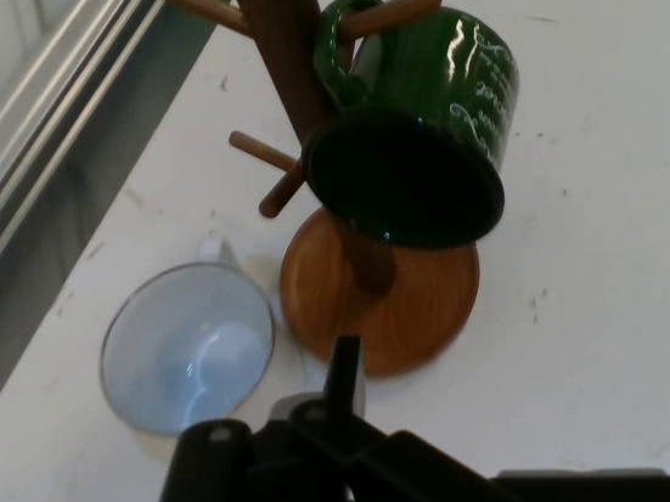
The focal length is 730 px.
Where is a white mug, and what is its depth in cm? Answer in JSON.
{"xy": [187, 344], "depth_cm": 53.6}
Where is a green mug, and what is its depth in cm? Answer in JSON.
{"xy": [418, 119], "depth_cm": 28.8}
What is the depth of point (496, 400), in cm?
49.7
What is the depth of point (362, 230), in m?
0.357
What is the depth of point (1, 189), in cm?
66.5
